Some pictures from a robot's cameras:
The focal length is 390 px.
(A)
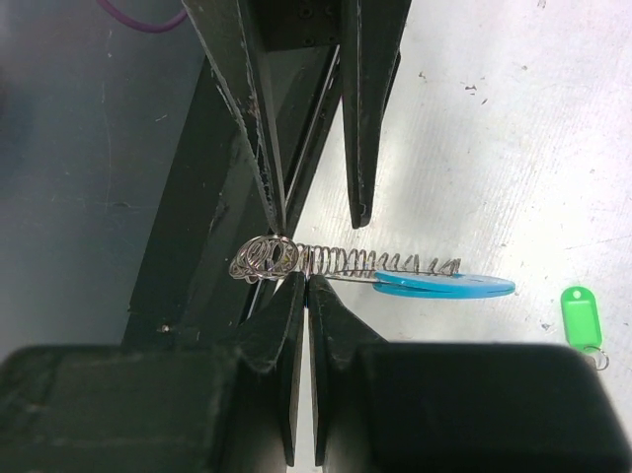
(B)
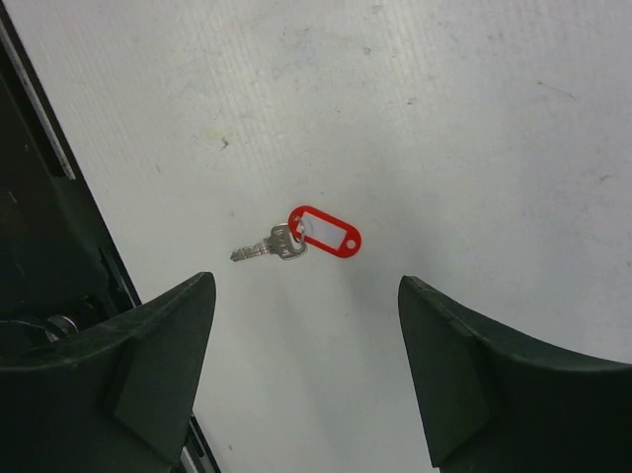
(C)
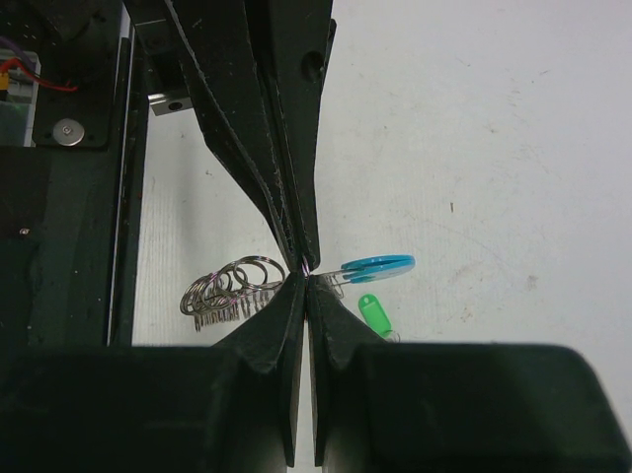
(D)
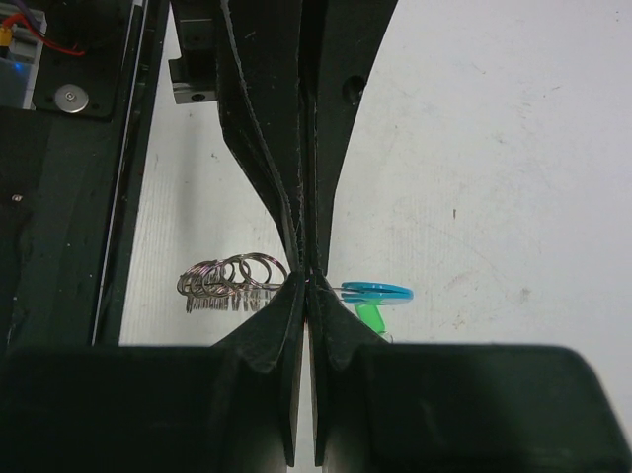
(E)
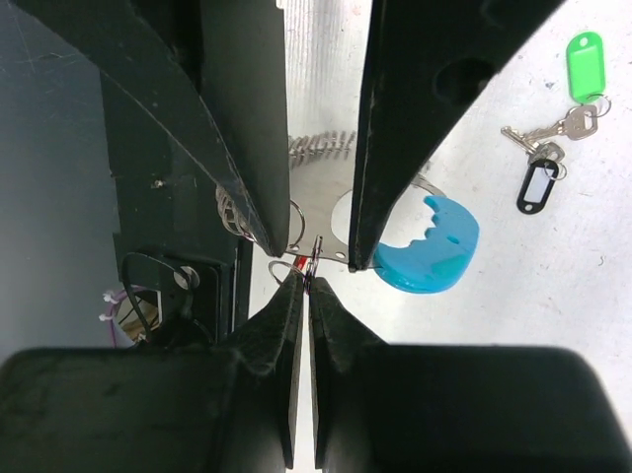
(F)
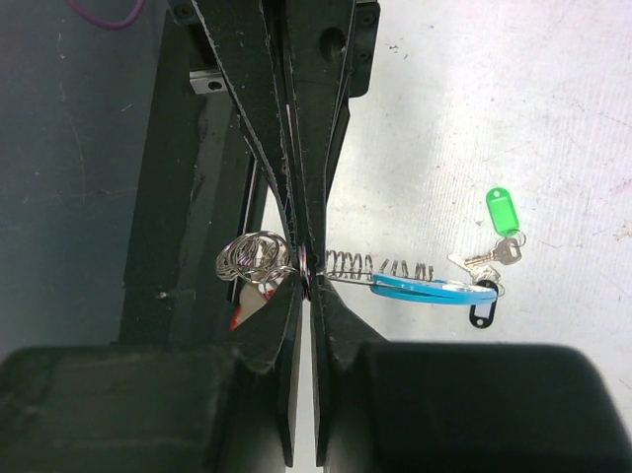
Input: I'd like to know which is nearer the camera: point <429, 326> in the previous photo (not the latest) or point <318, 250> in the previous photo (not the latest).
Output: point <318, 250> in the previous photo (not the latest)
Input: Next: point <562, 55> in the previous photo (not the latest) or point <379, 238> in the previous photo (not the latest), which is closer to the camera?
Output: point <379, 238> in the previous photo (not the latest)
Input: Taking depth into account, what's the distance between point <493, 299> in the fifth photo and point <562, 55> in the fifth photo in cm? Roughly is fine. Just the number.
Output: 21
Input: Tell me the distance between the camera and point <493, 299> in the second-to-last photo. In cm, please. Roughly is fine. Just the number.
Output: 37
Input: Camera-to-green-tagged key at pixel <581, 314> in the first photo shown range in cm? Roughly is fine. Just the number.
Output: 29
